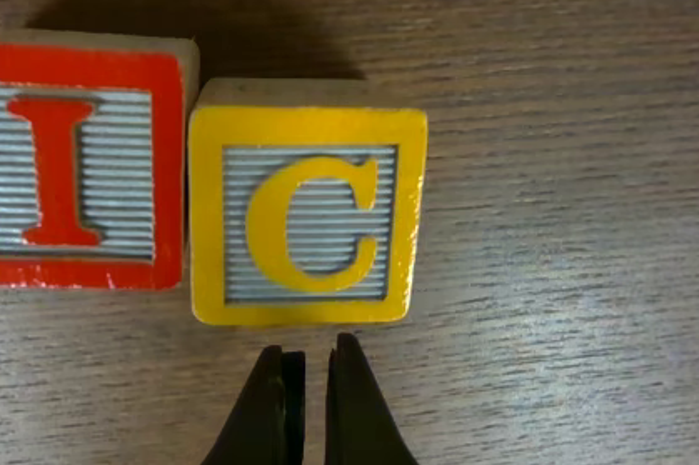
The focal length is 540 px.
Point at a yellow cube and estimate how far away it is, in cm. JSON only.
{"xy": [304, 157], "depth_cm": 6.8}
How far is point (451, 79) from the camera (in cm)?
9.7
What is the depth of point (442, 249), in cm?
10.7
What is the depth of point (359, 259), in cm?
7.3
